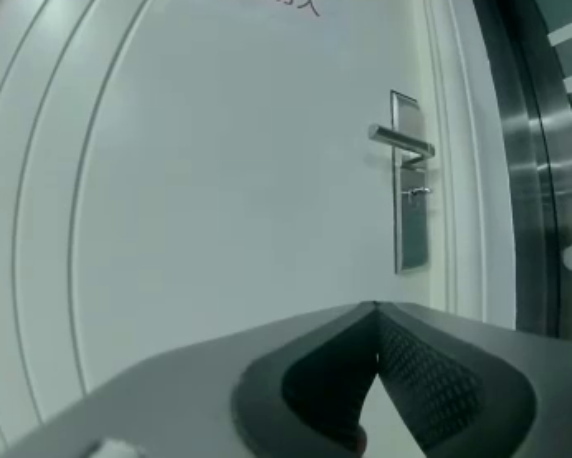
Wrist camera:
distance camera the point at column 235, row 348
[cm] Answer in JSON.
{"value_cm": 8.3}
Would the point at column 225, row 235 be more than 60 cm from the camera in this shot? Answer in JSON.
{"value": false}
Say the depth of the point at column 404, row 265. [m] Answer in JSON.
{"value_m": 0.377}
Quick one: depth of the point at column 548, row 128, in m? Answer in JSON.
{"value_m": 0.392}
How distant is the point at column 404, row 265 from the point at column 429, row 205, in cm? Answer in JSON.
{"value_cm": 11.9}
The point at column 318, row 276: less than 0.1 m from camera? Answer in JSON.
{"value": false}
